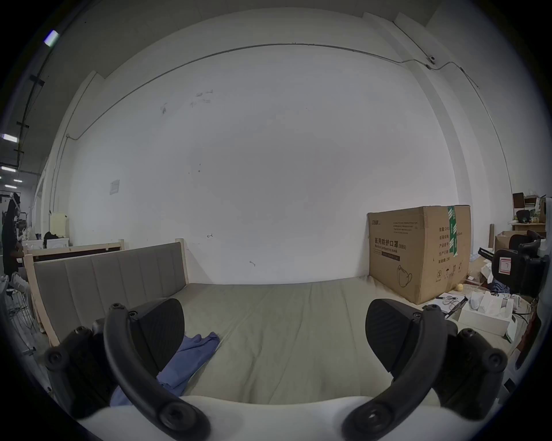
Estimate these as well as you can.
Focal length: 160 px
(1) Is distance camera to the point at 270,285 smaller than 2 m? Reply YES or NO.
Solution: YES.
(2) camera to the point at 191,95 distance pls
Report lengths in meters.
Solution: 1.25 m.
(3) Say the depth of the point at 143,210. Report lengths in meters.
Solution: 1.24 m.
